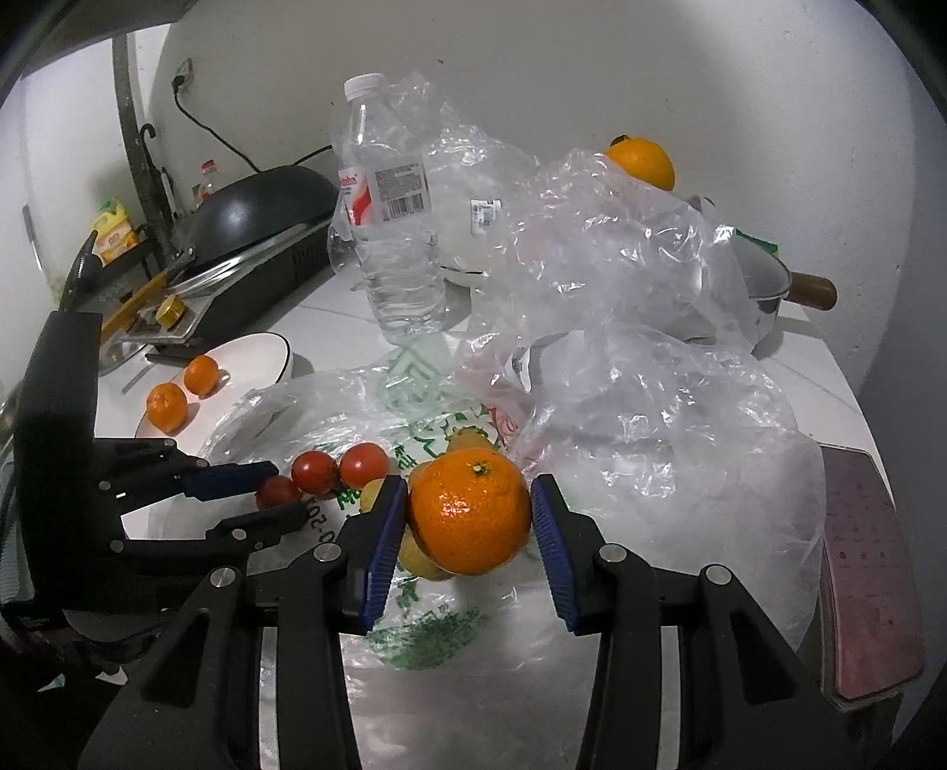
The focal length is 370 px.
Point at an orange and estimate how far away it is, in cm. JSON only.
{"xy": [468, 519], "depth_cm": 10.4}
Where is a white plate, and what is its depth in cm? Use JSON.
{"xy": [254, 362], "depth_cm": 30.5}
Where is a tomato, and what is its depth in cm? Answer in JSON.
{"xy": [313, 471], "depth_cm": 18.5}
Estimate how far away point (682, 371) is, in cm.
12.9
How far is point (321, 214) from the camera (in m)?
0.47
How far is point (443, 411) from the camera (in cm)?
22.2
